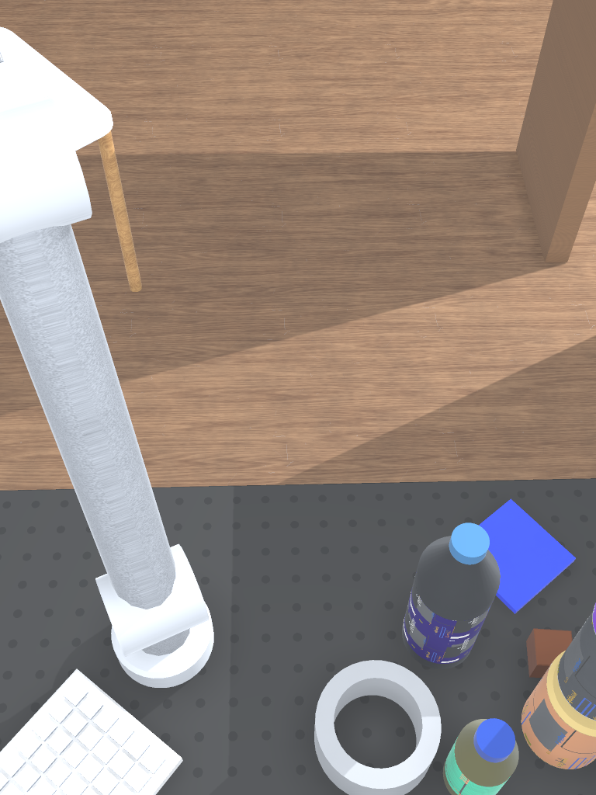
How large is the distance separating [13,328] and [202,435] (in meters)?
1.243

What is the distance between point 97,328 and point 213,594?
393 mm

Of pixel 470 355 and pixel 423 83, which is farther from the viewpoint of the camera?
pixel 423 83

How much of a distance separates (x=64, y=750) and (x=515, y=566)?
45.9 cm

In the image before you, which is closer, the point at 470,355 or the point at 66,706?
the point at 66,706

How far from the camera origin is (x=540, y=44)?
2.596 metres

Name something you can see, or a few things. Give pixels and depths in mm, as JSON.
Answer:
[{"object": "cube", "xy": [545, 649], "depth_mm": 822}]

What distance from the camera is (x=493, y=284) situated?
2047mm

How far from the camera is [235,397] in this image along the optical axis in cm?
186.0

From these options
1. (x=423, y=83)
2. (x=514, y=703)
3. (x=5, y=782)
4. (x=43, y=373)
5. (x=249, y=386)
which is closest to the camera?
(x=43, y=373)

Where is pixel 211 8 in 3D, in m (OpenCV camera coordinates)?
(-0.260, -1.165, 2.698)

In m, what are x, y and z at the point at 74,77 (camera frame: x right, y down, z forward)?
(-0.620, -0.889, 2.498)

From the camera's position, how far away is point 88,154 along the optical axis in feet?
7.570

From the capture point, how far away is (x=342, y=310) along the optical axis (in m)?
2.000

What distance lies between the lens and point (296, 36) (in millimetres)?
2617

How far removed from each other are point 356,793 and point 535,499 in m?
0.358

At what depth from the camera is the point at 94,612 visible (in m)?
0.878

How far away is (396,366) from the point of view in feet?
6.258
